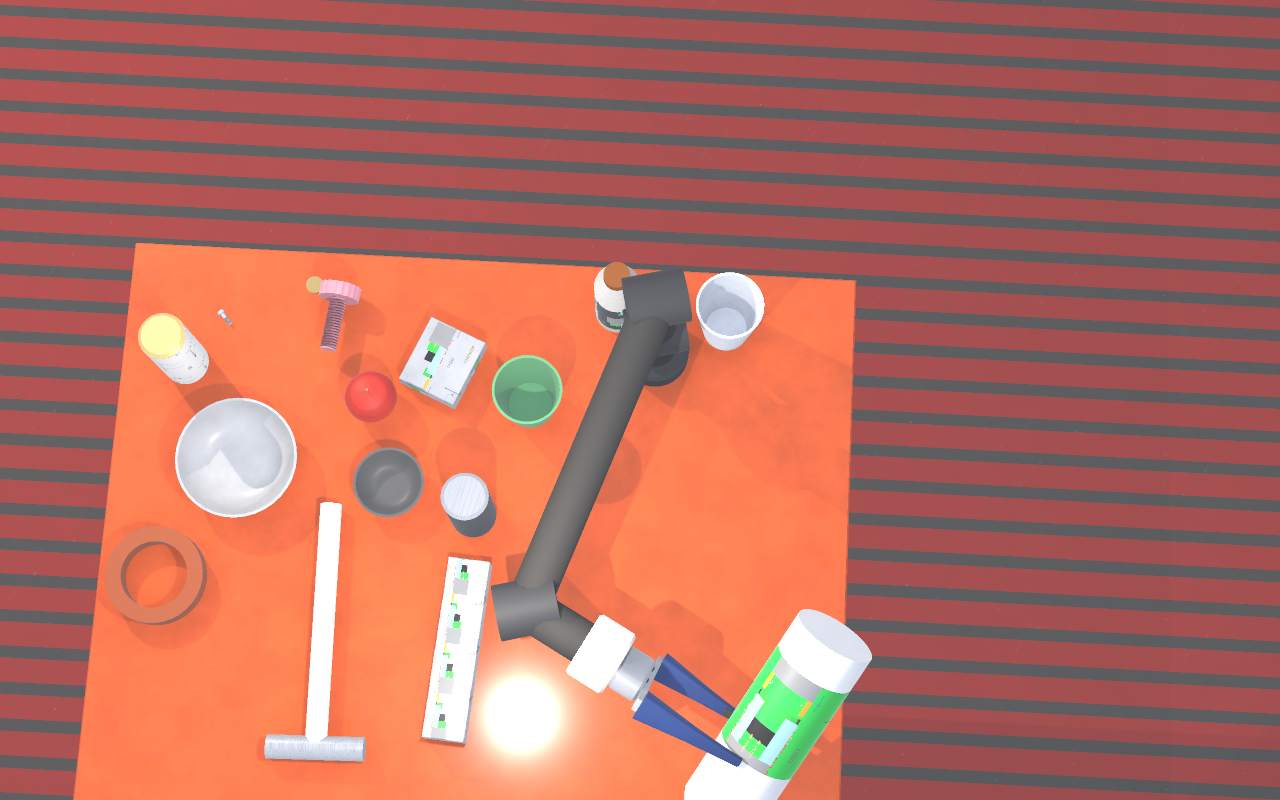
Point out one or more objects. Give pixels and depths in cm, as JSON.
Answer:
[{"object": "can", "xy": [468, 504], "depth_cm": 217.4}]

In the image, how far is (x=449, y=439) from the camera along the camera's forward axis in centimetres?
232.6

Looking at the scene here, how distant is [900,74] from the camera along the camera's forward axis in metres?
3.199

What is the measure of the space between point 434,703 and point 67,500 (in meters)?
1.061

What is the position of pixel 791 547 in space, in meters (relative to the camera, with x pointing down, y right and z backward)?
(0.171, 0.176, -2.300)

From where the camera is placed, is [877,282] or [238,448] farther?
[877,282]

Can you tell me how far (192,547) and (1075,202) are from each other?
1568 mm

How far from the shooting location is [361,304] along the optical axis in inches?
92.97

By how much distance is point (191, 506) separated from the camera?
2.308 m

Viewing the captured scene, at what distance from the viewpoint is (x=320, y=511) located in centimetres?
228.8

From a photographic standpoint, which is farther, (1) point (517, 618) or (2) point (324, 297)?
(2) point (324, 297)

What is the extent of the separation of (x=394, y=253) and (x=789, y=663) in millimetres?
1334

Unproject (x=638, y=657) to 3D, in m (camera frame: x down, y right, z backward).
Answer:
(0.272, -0.002, -2.099)

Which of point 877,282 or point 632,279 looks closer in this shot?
point 632,279

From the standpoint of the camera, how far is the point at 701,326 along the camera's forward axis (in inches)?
90.18

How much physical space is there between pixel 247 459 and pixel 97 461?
832 millimetres

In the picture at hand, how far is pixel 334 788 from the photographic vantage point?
223.9cm

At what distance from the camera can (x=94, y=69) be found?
125.81 inches
